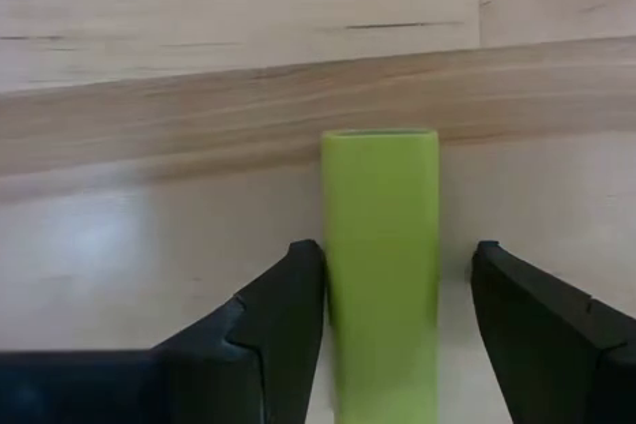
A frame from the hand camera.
Is 4 centimeters more than the distance from the fingertips to the yellow-green block near (382, 276)?
yes
